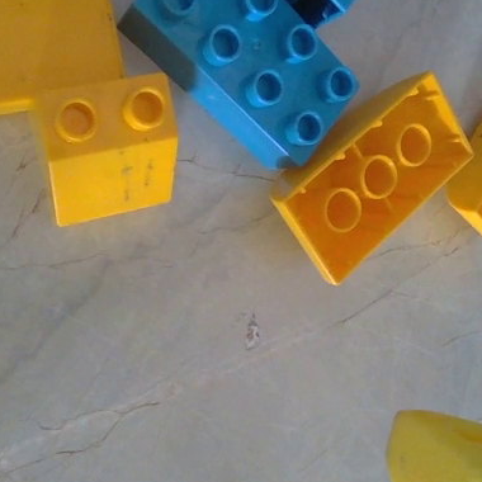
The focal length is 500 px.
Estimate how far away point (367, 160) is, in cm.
14.5
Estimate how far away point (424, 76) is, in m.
0.146
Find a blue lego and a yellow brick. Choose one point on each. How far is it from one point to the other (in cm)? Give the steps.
Blue lego: at (209, 19), depth ≈ 12.8 cm
Yellow brick: at (105, 133), depth ≈ 11.3 cm
Gap in the image plane ≈ 4.1 cm
Depth gap = 12.8 - 11.3 = 1.5 cm
Total distance = √(gap in the image plane² + depth gap²) = √(4.1² + 1.5²) = 4.4 cm
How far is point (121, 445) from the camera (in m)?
0.154
